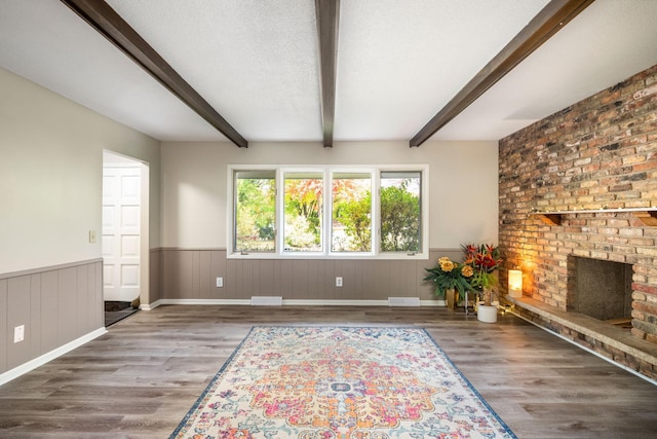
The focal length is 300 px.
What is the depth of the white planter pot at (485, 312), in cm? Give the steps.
Edge pixels: (483, 302), (483, 322)
Real size ≈ 25.0 cm
Size in the image = 322 − 302 = 20 px
Distance = focal length × real size ÷ size in the image = 300 × 25.0 ÷ 20 = 375.0 cm
